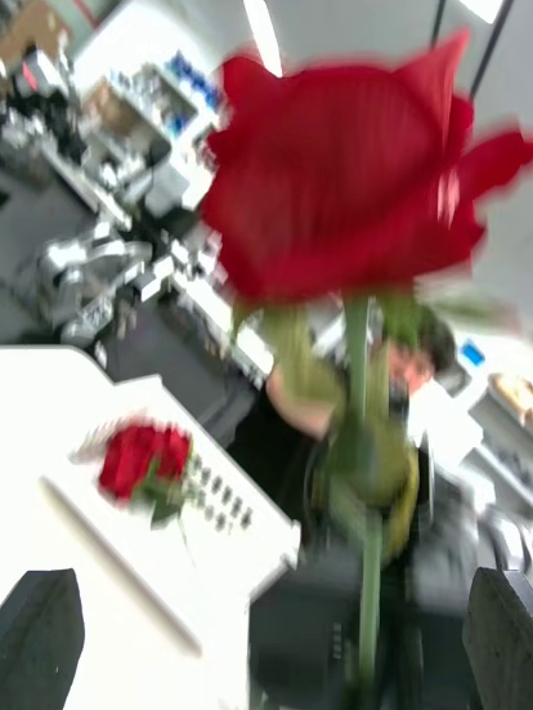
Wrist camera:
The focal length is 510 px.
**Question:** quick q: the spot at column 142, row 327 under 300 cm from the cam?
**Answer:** No

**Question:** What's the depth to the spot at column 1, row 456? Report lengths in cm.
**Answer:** Estimated at 62.1 cm.

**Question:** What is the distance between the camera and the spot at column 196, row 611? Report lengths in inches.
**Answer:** Looks like 24.5 in.

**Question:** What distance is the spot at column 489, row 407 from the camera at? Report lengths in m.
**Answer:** Roughly 5.168 m.

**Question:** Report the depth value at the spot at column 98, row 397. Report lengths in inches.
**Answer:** Looks like 26.2 in.

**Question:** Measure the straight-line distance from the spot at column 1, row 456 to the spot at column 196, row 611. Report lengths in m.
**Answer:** Straight line: 0.301 m.

